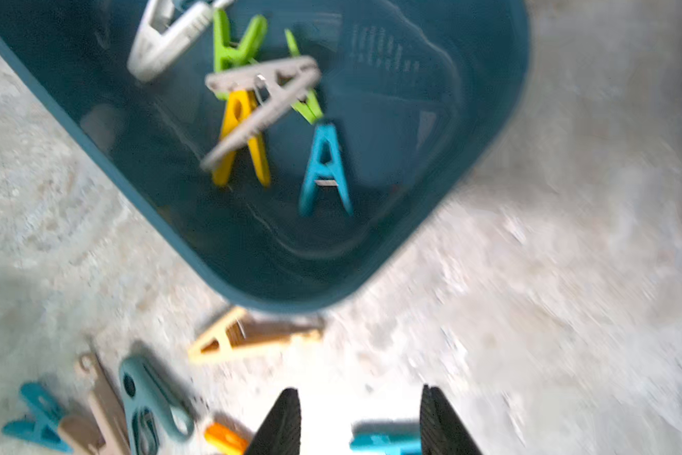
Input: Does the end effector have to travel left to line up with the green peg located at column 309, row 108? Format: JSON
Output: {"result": true}
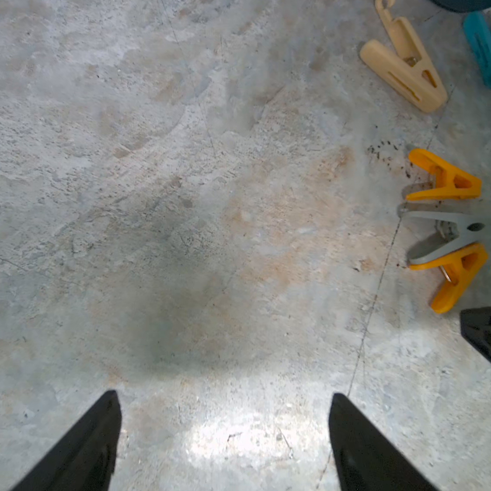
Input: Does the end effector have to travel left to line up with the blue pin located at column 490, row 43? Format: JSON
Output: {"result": false}
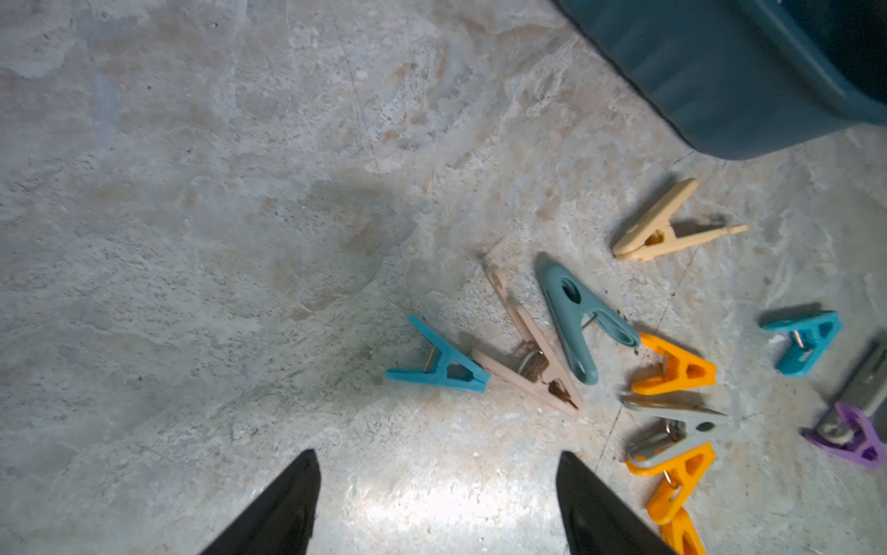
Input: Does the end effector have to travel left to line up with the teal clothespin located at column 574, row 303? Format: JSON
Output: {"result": false}
